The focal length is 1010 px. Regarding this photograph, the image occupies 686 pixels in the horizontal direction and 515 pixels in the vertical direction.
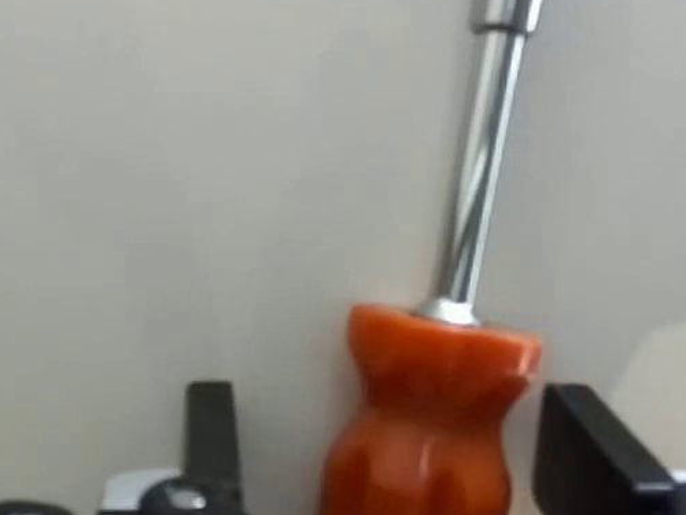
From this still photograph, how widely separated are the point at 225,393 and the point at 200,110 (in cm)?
4.6

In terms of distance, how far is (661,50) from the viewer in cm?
17.3

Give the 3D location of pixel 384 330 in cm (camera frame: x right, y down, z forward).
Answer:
(0.6, 1.2, 16.5)

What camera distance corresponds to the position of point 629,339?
0.179 metres

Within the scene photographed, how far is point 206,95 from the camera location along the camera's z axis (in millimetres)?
162

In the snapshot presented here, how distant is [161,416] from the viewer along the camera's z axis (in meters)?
0.168

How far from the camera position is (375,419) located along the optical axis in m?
0.167

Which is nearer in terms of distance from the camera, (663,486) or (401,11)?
(663,486)

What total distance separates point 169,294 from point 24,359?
0.088 ft

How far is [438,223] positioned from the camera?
0.564 ft

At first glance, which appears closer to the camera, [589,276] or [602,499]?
[602,499]

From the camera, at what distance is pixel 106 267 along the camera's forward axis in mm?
163

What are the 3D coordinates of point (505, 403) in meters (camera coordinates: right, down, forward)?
(0.026, 0.024, 0.167)

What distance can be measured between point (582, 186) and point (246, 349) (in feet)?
0.203

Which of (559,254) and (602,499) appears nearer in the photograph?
(602,499)

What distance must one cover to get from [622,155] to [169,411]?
0.086 meters

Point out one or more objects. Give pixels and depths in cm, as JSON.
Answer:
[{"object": "screwdriver", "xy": [417, 489], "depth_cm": 16.0}]

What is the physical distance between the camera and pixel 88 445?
166mm
